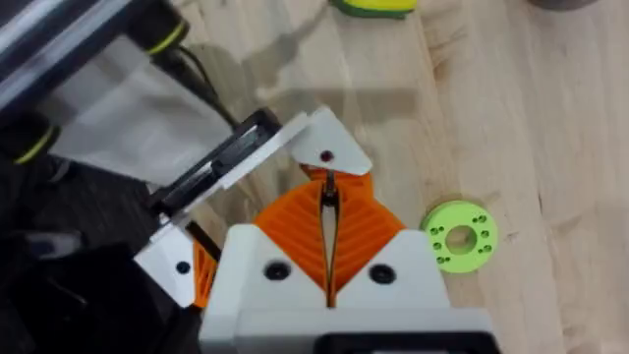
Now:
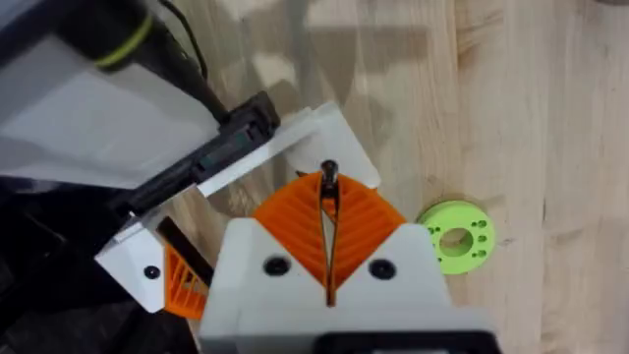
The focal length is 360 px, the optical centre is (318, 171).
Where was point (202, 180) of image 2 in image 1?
[222, 174]
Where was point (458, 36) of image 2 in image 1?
[431, 53]
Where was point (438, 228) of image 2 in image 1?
[442, 227]
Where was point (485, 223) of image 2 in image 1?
[485, 218]
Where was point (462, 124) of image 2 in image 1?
[448, 128]
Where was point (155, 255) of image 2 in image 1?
[186, 250]
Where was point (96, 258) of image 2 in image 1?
[135, 258]
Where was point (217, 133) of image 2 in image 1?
[231, 133]
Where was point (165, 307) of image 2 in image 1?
[195, 301]
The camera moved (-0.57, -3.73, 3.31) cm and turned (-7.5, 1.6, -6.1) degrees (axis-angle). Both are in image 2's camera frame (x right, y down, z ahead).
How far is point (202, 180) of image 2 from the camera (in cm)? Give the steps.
In image 1: (222, 174)
Lens distortion: small
Corrected for the turn = (222, 174) rotated by (7.5, -1.6, 6.1) degrees = (213, 116)
Parallax in y = 116 − 180 = -64 px
Pixels from centre = 116 − 171 = -55 px
Depth = (focal length × move down − pixels from centre × move ahead) / parallax = (360 × (-3.73) − (-55) × 3.31) / (-64) = (-1342.8 − (-182.05)) / (-64) = -1160.75 / (-64) = 18.1 cm
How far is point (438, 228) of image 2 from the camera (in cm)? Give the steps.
In image 1: (442, 227)
Lens distortion: small
Corrected for the turn = (442, 227) rotated by (7.5, -1.6, 6.1) degrees = (425, 191)
Parallax in y = 191 − 228 = -37 px
Pixels from centre = 191 − 171 = 20 px
Depth = (focal length × move down − pixels from centre × move ahead) / parallax = (360 × (-3.73) − 20 × 3.31) / (-37) = (-1342.8 − 66.2) / (-37) = -1409 / (-37) = 38.1 cm
